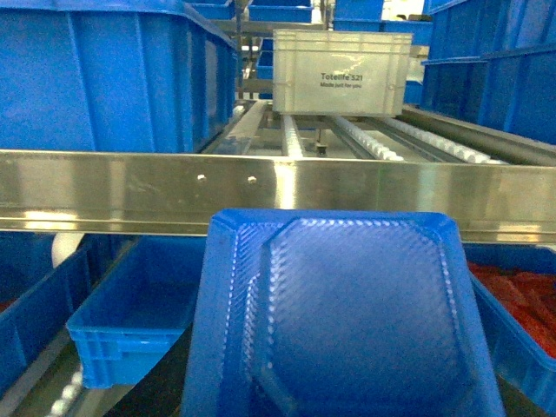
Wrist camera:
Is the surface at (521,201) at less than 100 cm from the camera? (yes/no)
yes
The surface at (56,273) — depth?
roughly 86.4 cm
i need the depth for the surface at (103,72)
roughly 35.1 cm
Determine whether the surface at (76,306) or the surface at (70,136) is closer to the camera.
the surface at (70,136)
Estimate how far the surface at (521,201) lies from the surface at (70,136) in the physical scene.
roughly 52.0 cm
